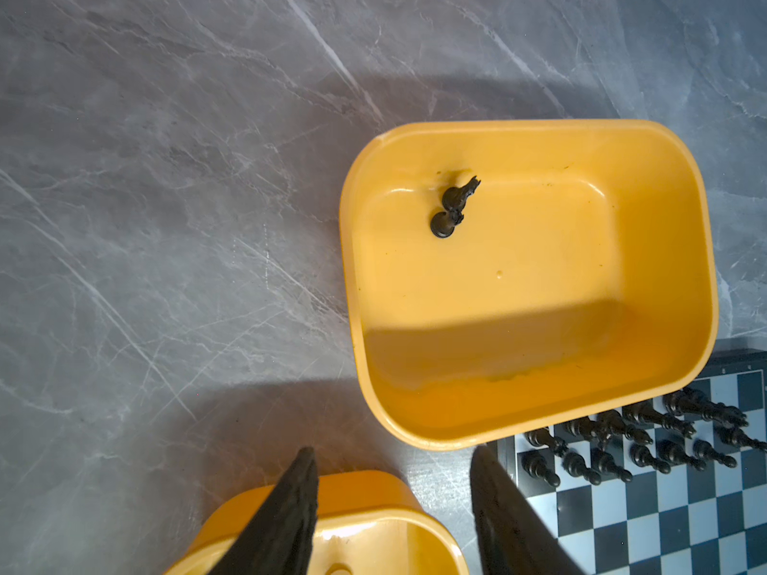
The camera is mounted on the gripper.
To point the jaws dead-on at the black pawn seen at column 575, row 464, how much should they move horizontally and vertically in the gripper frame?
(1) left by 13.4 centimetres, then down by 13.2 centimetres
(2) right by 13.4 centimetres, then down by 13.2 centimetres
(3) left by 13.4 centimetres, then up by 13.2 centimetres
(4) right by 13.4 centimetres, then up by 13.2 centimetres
2
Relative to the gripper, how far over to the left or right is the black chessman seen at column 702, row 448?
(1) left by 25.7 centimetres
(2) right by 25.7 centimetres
2
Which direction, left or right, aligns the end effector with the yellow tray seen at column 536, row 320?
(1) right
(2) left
1
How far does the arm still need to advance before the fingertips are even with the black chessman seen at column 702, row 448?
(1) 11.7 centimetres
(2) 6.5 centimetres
1
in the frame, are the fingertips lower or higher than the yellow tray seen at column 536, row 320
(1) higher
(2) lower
2
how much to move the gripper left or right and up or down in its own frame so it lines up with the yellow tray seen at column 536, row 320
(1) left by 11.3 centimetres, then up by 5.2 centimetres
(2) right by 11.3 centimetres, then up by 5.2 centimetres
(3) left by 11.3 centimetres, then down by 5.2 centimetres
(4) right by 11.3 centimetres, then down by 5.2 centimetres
4
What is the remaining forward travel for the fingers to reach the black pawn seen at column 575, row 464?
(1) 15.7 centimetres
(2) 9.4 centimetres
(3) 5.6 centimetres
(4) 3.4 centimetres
2
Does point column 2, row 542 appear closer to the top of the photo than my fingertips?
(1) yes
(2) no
2
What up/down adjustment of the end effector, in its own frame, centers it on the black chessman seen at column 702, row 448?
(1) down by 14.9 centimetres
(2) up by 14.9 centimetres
1
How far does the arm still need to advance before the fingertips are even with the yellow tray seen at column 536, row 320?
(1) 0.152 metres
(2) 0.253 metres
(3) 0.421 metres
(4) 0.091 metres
1
